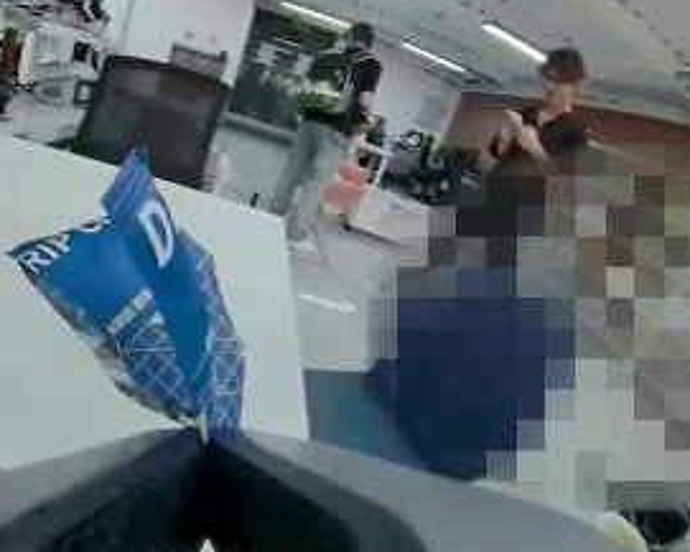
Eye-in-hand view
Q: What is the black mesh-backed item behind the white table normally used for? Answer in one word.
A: Sitting
Q: What depth does the camera see the surface at (92,283) at?
A: Approx. 0.094 m
Q: depth from camera for the surface at (80,349)
A: Approx. 0.248 m
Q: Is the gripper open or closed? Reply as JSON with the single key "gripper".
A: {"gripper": "closed"}
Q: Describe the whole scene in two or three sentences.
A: A dark gripper holds a shiny blue packet with white lettering near a white table in a bright room that looks like an office or lab. Two people in dark tops stand in the background, one wearing a backpack and the other looking down at something in their hands. Part of the right side of the picture is blurred into large square blocks.
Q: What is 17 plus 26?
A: 17 plus 26 is 43.
Q: How much depth separates the packet seen at (138,301) from the surface at (408,207)?
A: Approx. 3.733 m
Q: Kindly provide the distance between the surface at (131,314) and the packet seen at (138,301).
A: Approx. 0.005 m
